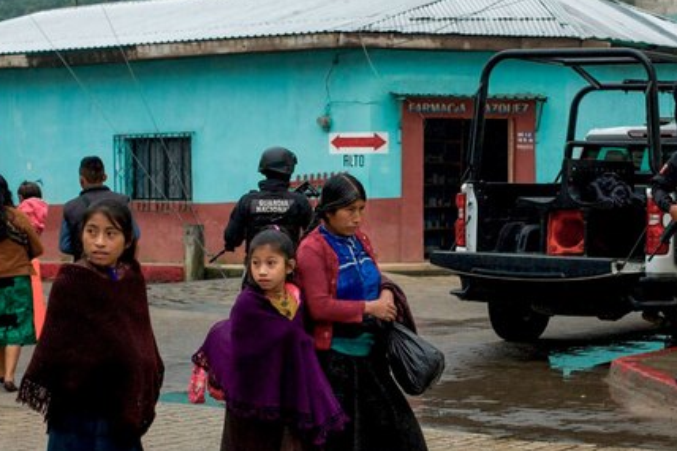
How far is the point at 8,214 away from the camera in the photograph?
38.1 ft

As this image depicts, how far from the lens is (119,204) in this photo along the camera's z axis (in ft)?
19.3

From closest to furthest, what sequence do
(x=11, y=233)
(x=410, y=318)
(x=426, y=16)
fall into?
(x=410, y=318) < (x=11, y=233) < (x=426, y=16)

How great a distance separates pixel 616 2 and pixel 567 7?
3.95 m

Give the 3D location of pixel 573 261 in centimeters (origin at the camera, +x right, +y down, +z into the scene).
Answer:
(179, 28, 1261)

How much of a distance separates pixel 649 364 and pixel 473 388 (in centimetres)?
125

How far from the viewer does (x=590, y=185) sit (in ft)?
43.2

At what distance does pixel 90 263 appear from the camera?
5793 millimetres

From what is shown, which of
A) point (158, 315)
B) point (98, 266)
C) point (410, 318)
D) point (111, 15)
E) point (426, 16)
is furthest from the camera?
point (111, 15)

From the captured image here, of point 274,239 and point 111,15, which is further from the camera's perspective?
point 111,15

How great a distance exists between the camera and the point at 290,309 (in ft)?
21.3

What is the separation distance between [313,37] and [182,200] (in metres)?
4.09

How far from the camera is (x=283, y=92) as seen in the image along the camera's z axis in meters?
25.0

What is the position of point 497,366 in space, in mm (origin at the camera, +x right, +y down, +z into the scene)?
(1246, 1104, 12976)

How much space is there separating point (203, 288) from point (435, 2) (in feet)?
22.0

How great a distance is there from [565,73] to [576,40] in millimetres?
1044

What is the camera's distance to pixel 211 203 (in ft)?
85.2

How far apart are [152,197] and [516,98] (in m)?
6.31

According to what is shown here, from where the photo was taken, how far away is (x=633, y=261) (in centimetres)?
1263

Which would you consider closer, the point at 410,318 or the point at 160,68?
the point at 410,318

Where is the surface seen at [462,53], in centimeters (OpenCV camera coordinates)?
(182, -253, 2429)

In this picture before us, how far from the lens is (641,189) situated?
13.4 m

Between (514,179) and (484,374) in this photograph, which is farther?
(514,179)
